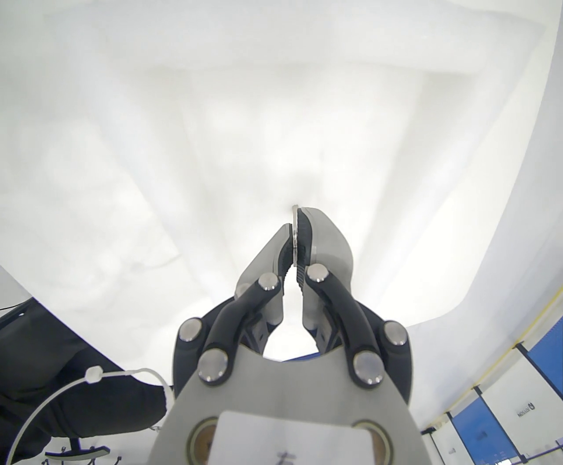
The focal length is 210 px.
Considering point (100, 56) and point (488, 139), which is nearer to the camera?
point (100, 56)

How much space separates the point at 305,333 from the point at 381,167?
25.9 centimetres

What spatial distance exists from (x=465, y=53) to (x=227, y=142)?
19.5 centimetres

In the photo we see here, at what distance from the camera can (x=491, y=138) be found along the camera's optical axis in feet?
0.645

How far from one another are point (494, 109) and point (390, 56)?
11.8cm

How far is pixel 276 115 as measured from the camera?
0.157 metres

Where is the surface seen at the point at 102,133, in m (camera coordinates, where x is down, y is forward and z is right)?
(-0.066, 0.143, -0.138)

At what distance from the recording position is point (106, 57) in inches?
4.77

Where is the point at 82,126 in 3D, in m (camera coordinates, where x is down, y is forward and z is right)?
(-0.070, 0.138, -0.151)

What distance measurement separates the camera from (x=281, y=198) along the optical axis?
0.194 meters

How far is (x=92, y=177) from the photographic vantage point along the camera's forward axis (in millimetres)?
157

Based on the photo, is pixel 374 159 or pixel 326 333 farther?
pixel 374 159

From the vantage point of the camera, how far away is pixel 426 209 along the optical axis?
0.232 m

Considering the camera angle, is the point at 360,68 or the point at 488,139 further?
the point at 488,139

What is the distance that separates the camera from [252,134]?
161 millimetres

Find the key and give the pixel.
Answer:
(294, 212)

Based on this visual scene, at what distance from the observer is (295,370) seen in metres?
0.058

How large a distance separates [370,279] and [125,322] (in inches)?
12.58
